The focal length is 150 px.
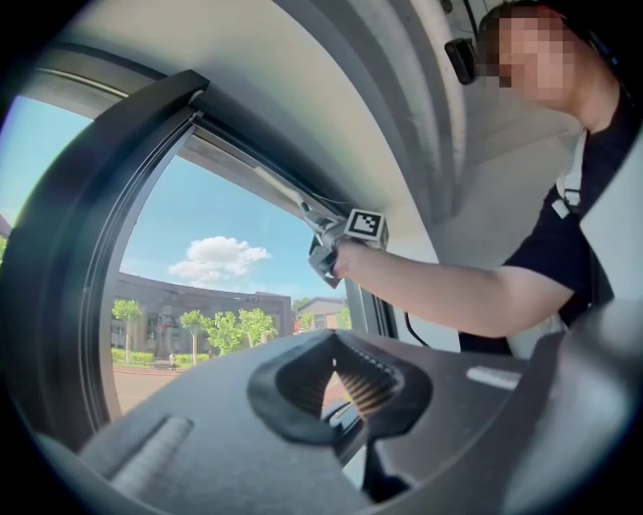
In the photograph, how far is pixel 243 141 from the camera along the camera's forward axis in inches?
11.18

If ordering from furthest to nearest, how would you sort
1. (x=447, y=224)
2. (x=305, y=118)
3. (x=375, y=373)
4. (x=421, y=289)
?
(x=447, y=224), (x=305, y=118), (x=421, y=289), (x=375, y=373)

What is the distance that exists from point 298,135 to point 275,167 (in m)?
0.151

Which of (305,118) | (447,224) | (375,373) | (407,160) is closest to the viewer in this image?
(375,373)

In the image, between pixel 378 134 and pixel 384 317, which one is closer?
pixel 378 134

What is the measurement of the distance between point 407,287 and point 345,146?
488mm

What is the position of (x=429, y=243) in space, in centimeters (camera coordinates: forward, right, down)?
(60.0, 45.1, -4.8)

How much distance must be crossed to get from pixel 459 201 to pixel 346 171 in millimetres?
1201

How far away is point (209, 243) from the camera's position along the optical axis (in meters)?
0.321

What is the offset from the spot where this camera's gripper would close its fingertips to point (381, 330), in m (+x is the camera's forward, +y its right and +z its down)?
(0.482, 0.221, 0.272)

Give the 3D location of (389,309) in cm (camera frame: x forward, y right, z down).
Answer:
(63.6, 27.7, 24.7)

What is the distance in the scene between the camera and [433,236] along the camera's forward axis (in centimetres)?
140.6

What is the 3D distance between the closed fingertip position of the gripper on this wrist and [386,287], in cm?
14.1

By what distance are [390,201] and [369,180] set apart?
213mm

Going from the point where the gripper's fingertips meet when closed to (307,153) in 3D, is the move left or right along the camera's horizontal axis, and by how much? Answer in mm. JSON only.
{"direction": "left", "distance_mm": 77}

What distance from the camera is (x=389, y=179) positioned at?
0.608m

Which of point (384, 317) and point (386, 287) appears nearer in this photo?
point (386, 287)

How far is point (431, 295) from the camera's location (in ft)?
0.614

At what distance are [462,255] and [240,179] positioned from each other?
5.895ft

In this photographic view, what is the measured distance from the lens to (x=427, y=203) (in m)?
1.084

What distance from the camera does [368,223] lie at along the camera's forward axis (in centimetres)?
26.1

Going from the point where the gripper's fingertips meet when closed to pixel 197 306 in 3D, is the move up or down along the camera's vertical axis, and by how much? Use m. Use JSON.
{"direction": "down", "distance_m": 0.065}

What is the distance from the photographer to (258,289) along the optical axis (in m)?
0.406

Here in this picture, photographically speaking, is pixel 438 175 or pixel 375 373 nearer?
pixel 375 373

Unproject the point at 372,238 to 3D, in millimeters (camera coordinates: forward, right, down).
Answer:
(246, 74, -26)

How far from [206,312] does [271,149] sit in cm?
43.7

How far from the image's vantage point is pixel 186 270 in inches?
10.58
